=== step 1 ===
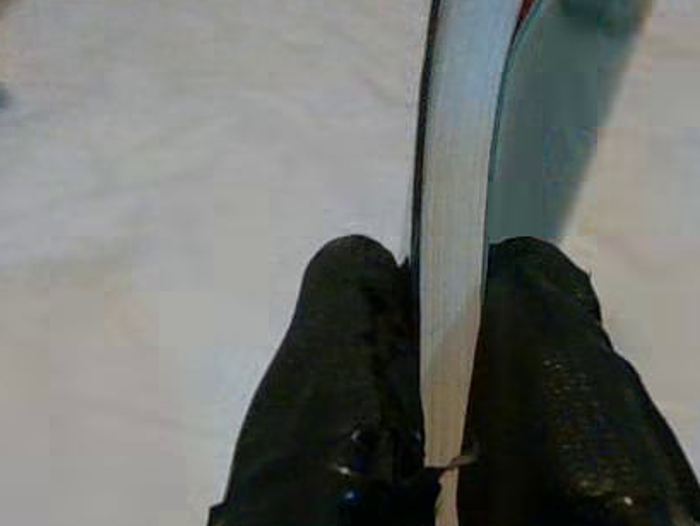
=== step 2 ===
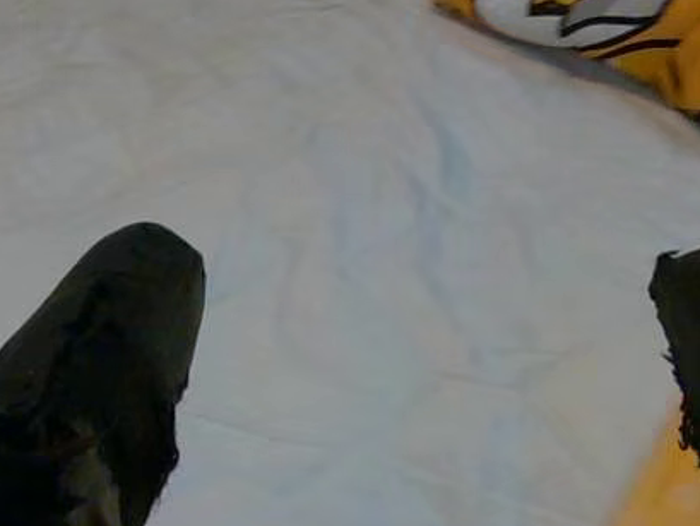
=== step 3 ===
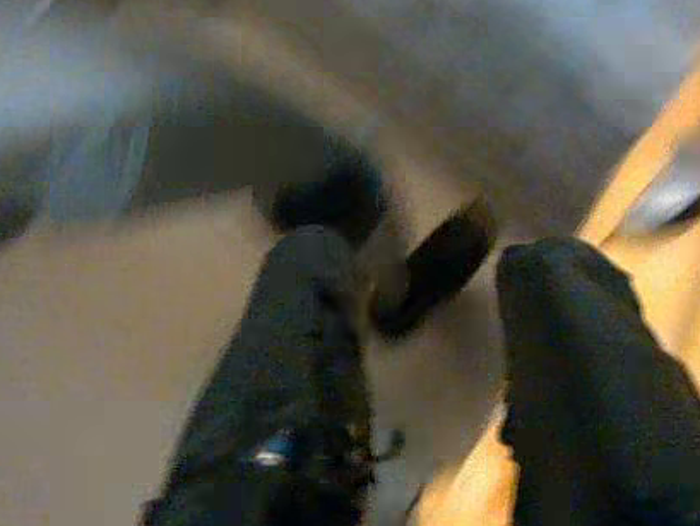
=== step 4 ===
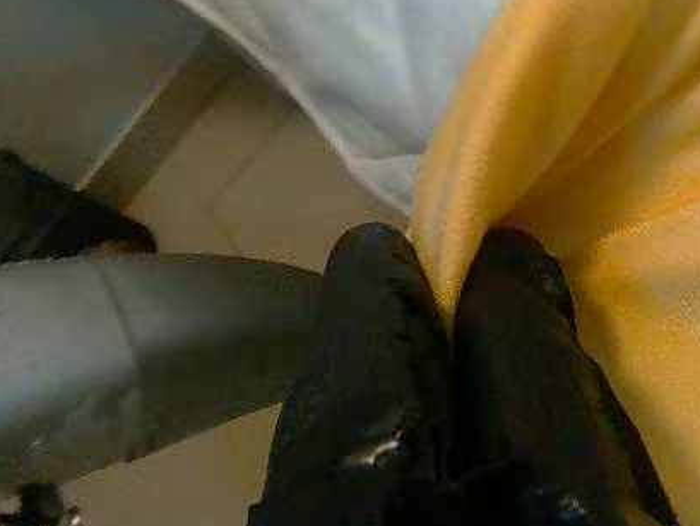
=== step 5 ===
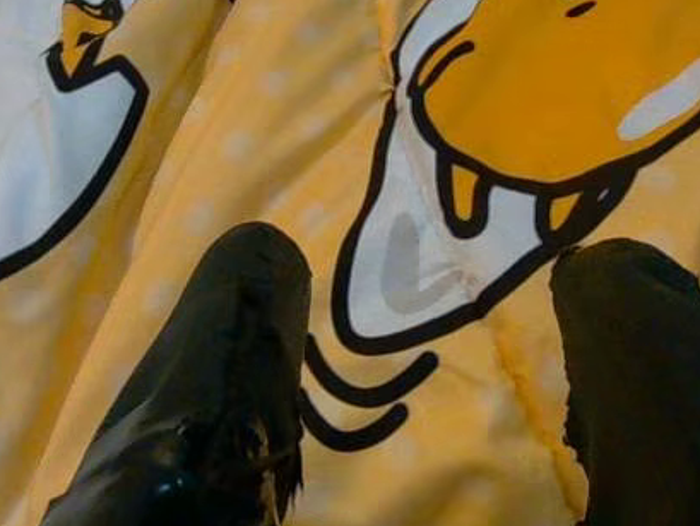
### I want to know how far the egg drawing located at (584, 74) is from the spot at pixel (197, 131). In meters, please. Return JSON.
{"result_m": 0.144}

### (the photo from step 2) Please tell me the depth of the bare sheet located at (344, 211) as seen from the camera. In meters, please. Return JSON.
{"result_m": 0.428}

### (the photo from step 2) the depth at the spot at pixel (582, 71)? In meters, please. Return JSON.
{"result_m": 0.517}

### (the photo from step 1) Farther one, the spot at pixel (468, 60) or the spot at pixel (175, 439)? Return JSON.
{"result": "spot at pixel (175, 439)"}

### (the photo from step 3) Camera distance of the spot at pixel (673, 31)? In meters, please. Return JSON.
{"result_m": 0.208}

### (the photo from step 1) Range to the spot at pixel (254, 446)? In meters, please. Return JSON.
{"result_m": 0.066}

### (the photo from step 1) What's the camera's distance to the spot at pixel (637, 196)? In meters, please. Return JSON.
{"result_m": 0.443}

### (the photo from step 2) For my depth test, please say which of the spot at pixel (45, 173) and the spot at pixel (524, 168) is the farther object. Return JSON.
{"result": "spot at pixel (45, 173)"}

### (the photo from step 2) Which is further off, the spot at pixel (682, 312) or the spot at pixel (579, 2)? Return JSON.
{"result": "spot at pixel (579, 2)"}

